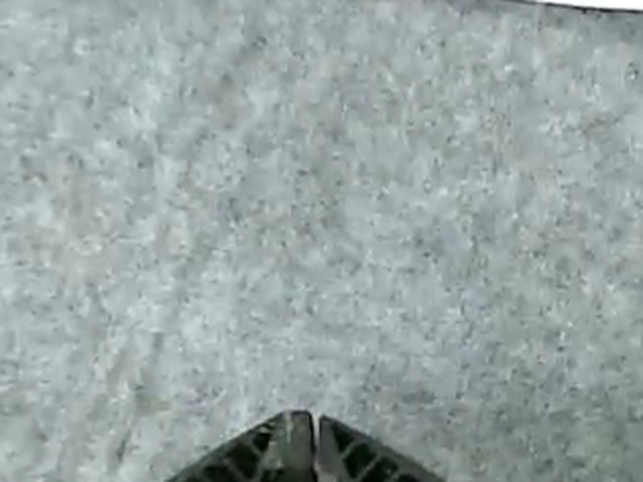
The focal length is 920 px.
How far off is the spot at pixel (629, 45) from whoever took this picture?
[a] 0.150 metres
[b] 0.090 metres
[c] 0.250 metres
a
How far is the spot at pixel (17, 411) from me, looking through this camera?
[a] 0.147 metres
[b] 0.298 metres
a
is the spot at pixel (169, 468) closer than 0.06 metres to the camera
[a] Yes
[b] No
b
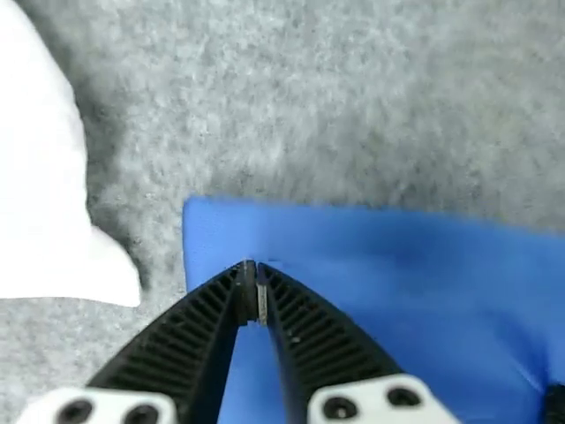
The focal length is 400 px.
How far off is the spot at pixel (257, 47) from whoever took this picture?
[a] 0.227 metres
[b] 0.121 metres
b
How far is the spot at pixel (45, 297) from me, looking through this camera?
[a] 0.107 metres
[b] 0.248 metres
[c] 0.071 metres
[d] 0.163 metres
d
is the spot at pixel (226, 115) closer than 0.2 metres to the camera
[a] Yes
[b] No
a
